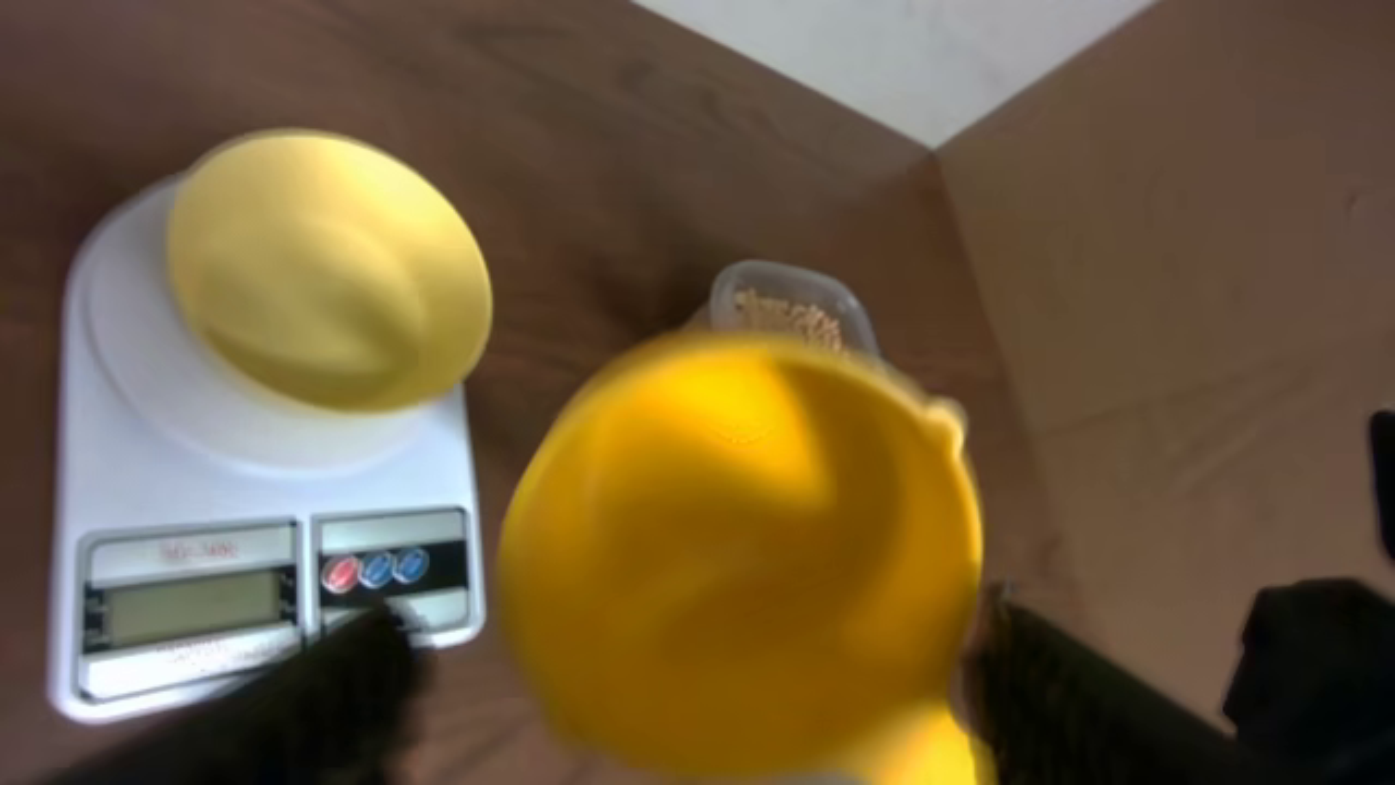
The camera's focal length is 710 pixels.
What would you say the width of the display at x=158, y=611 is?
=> ~1.9 cm
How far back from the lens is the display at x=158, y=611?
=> ~25.3 cm
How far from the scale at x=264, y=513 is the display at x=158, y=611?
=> ~4.7 cm
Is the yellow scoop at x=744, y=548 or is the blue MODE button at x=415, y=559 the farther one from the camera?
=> the blue MODE button
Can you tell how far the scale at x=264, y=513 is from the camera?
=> ~28.3 cm
